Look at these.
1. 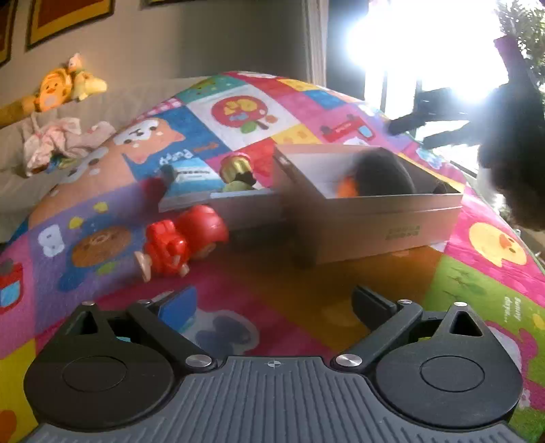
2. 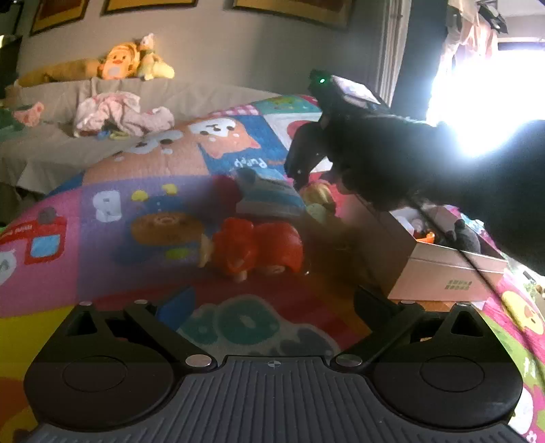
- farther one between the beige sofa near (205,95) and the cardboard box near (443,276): the beige sofa
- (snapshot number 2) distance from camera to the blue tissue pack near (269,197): 30.7 centimeters
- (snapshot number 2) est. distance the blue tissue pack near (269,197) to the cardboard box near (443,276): 22.0 centimeters
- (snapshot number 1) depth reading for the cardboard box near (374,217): 22.2 centimeters
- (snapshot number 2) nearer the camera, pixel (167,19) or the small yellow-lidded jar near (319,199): the small yellow-lidded jar near (319,199)
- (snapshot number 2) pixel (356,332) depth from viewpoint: 18.7 centimeters
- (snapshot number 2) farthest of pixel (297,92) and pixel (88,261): pixel (297,92)
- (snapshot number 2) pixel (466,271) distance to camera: 22.3 centimeters
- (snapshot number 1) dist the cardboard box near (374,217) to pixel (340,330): 10.7 centimeters
